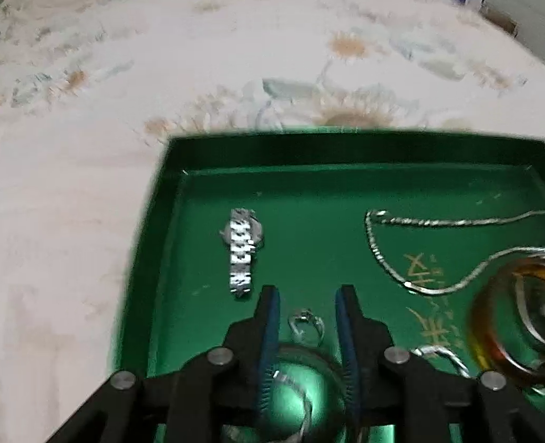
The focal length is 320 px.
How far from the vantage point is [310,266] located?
0.572 feet

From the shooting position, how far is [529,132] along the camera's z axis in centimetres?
25.2

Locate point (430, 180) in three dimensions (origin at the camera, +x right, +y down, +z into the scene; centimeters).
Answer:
(11.2, -2.9, 20.9)

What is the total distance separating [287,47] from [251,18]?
15.2cm

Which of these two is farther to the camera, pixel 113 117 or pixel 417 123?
pixel 113 117

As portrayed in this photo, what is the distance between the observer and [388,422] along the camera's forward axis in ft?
0.23

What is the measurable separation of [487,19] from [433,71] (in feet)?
3.81

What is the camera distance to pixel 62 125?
0.28 metres

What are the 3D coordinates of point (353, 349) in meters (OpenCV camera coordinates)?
(0.023, 0.038, 0.087)

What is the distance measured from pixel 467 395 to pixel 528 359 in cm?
11.2

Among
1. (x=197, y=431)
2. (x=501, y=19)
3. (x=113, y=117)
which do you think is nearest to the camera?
(x=197, y=431)

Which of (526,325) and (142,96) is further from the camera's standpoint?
(142,96)

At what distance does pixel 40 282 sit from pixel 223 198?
138mm

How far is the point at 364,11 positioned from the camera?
18.81 inches

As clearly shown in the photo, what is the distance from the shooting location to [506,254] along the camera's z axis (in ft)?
0.55

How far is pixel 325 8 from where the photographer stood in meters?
0.48

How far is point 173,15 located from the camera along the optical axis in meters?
0.49

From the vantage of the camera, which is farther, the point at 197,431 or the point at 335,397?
the point at 335,397

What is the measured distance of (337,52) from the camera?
0.34m

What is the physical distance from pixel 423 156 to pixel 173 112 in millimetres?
213

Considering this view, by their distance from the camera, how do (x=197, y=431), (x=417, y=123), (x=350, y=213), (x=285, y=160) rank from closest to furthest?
(x=197, y=431) < (x=350, y=213) < (x=285, y=160) < (x=417, y=123)

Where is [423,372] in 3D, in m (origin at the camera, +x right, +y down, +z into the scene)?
(0.038, 0.040, 0.070)

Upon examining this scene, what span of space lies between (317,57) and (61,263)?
32.5 cm
